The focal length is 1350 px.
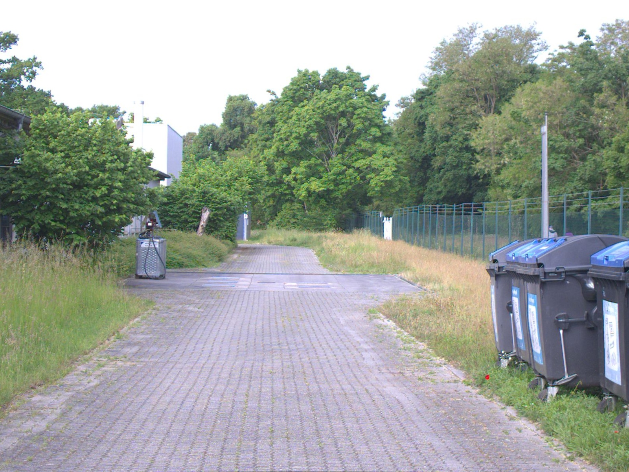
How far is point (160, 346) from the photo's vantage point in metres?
17.9

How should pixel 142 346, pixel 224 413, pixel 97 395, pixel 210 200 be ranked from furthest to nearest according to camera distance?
pixel 210 200 > pixel 142 346 > pixel 97 395 > pixel 224 413

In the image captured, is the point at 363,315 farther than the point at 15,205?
No

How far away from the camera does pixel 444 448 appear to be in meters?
9.68

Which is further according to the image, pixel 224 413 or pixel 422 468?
pixel 224 413

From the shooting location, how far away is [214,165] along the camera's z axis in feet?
247

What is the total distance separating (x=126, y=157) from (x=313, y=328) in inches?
435

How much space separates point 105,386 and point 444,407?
133 inches

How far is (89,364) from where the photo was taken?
15.3 meters

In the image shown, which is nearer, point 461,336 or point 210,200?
point 461,336

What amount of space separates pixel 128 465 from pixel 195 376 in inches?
223

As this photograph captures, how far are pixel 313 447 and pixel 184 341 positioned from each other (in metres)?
9.28

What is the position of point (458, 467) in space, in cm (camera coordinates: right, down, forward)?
(95, 153, 897)

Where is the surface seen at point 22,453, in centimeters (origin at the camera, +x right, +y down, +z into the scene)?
(-199, 147, 914)

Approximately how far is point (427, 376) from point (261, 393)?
3067 millimetres

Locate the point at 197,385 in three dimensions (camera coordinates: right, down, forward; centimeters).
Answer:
(-118, 151, 1364)

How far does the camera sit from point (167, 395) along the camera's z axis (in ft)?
41.8

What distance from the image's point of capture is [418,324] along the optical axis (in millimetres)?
22190

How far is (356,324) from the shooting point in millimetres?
23409

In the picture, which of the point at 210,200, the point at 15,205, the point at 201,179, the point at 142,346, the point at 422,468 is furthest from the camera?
the point at 201,179

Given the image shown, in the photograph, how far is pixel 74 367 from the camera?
14294mm

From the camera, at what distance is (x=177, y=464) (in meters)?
8.99

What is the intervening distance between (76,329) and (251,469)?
30.9ft
